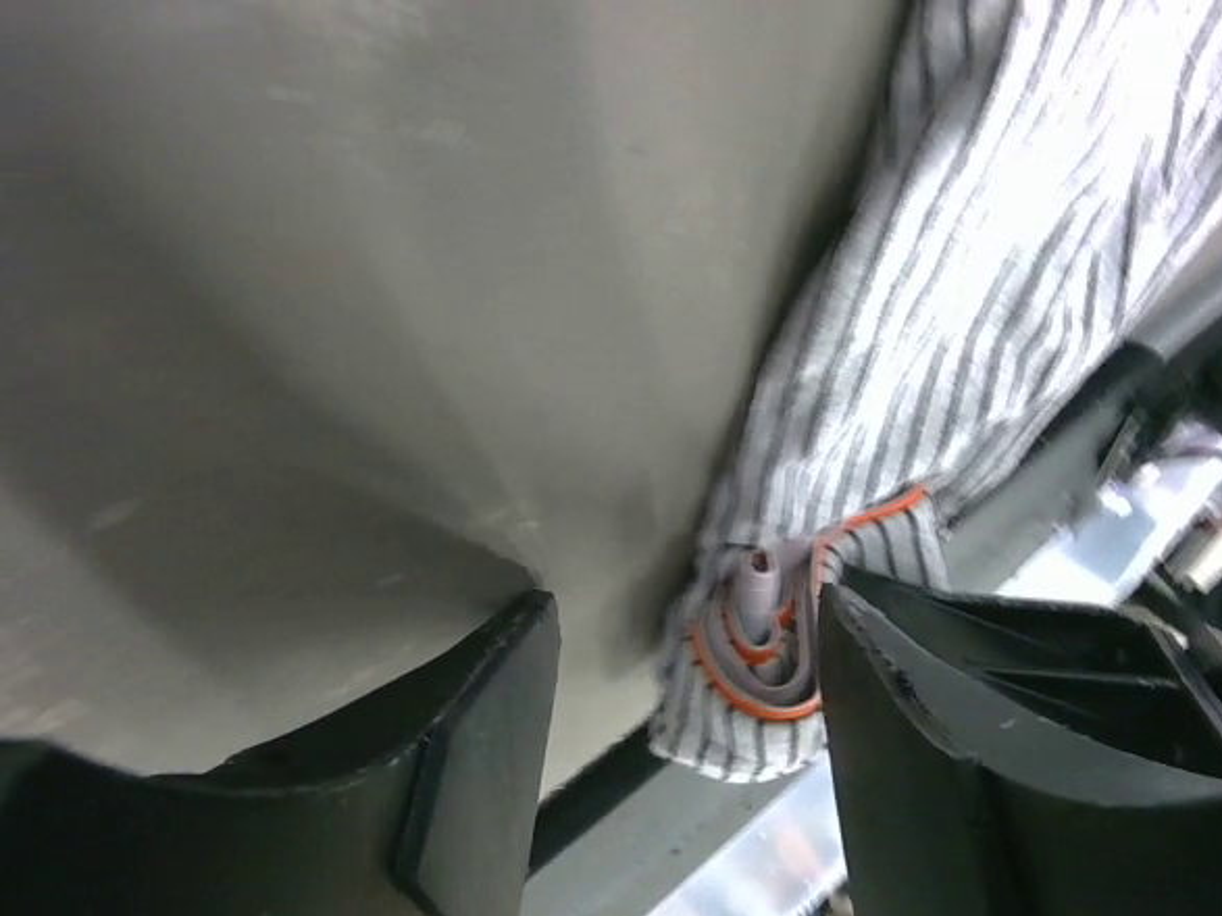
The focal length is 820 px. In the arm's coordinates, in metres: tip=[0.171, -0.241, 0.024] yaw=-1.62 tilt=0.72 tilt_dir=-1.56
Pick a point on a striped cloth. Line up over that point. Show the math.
Striped cloth: pixel (1062, 150)
Going straight down, the gripper lands at: (621, 548)
Offset right in the picture ≈ 0.079 m
Offset up in the picture ≈ 0.063 m
Picture right, in the arm's axes = (cos(yaw), sin(yaw)) = (cos(-1.62), sin(-1.62)) = (-0.049, -0.999)
Picture up, in the arm's axes = (-sin(yaw), cos(yaw)) = (0.999, -0.049)
Move = offset right × picture right + offset up × picture up = 0.079 × (-0.049, -0.999) + 0.063 × (0.999, -0.049) = (0.059, -0.082) m
Target = tip + move = (0.171, -0.241) + (0.059, -0.082) = (0.230, -0.323) m
Length of the move = √(0.059² + (-0.082)²) = 0.101 m
Lined up before moving (within 0.02 m)? 0.101 ≥ 0.02, so no
